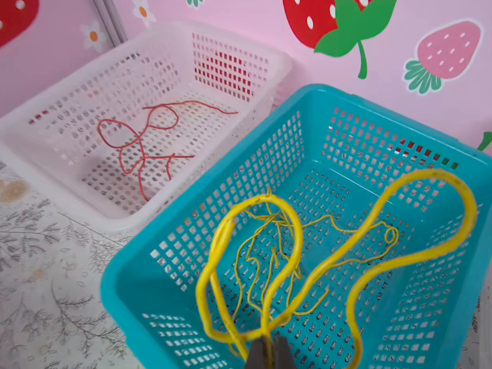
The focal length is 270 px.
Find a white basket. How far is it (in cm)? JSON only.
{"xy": [188, 61], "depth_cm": 51.6}
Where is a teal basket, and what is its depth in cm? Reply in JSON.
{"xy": [329, 149], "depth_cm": 40.9}
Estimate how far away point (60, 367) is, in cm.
28.7
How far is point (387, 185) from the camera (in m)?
0.379
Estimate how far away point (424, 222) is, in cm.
36.2
